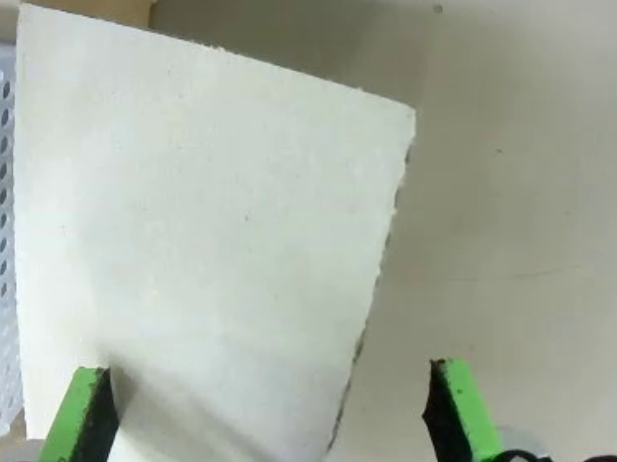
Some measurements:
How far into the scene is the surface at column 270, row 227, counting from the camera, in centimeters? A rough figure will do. 12 cm
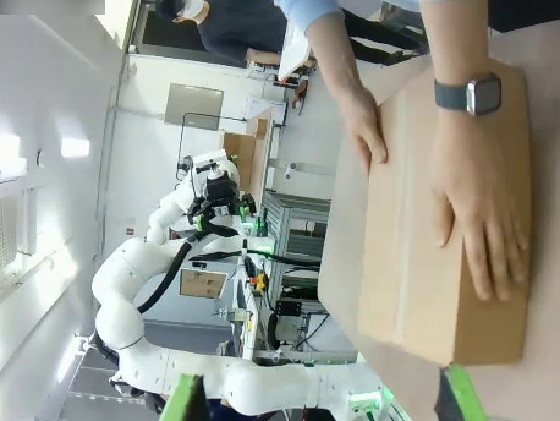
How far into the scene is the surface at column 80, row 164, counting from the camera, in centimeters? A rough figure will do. 405 cm
